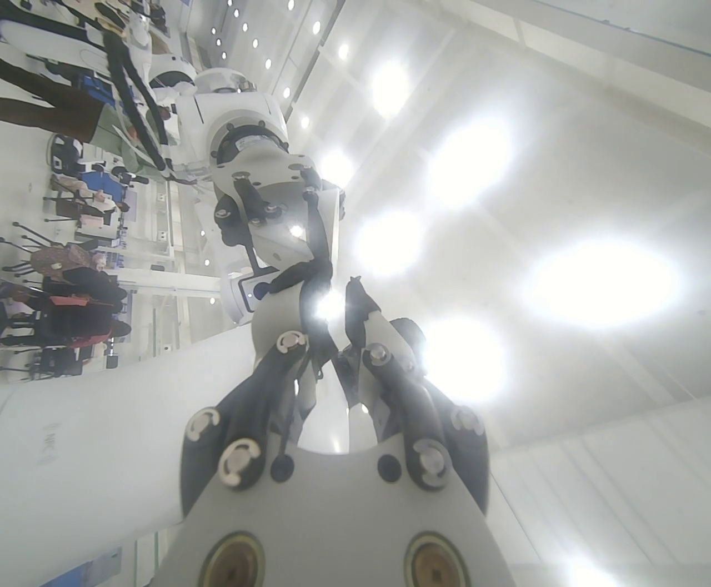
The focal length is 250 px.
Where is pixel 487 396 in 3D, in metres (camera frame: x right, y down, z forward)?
(2.995, 2.148, 5.095)

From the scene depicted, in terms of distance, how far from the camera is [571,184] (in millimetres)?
3921

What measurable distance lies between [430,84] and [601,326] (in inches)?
210.15

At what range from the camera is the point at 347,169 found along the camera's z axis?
597.0 centimetres

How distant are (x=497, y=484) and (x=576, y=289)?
421.3 centimetres

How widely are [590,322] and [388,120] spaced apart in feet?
17.690

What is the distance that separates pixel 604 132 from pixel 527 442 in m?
5.396

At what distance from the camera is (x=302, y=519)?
0.052m

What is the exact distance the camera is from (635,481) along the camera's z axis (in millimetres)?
3861

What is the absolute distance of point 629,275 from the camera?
3737 millimetres

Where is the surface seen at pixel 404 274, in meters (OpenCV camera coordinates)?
(1.447, -0.400, 5.739)

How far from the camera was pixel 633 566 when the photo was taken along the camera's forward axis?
380.7cm

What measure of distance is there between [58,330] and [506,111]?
7144 mm

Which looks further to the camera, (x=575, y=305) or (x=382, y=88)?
(x=382, y=88)

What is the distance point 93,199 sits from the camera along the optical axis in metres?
4.609

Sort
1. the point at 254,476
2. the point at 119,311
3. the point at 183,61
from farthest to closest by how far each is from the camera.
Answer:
the point at 119,311
the point at 183,61
the point at 254,476

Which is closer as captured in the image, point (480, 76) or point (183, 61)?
point (183, 61)

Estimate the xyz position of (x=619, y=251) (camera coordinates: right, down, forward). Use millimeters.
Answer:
(4203, -606, 3755)

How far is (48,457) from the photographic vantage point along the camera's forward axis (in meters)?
0.243

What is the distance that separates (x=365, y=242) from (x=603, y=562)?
702.5cm

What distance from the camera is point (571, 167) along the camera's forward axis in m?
3.886

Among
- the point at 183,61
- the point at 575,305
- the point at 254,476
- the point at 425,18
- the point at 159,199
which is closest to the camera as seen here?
the point at 254,476

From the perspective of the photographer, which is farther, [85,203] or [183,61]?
[85,203]
